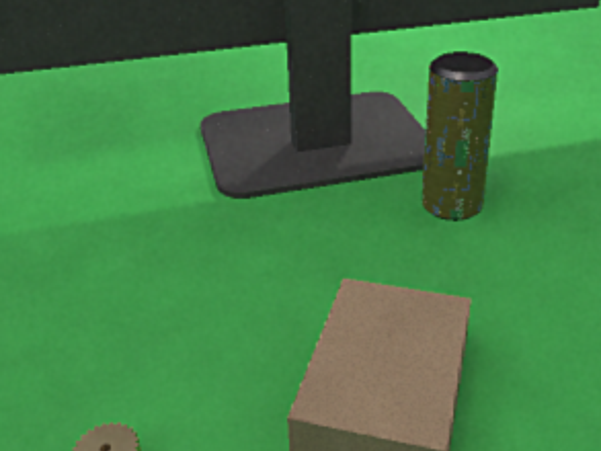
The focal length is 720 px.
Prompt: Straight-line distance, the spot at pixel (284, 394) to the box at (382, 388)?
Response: About 77 millimeters.

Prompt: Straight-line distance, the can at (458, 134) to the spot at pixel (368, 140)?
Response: About 164 millimeters.

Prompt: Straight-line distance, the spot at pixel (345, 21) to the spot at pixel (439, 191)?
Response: About 176 millimeters.

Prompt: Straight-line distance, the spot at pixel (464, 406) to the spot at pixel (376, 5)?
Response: About 381 millimeters.

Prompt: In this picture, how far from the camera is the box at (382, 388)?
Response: About 408 millimeters.

